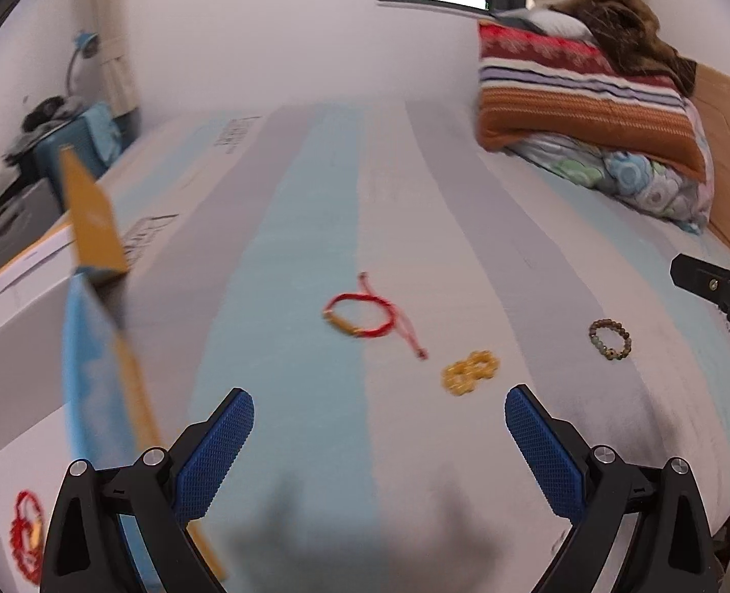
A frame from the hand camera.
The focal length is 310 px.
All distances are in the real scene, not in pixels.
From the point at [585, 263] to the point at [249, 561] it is 52.3cm.
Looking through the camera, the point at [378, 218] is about 44.6cm away.
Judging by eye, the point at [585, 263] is 37.9cm from the camera.
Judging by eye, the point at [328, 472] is 19.6cm from the camera.
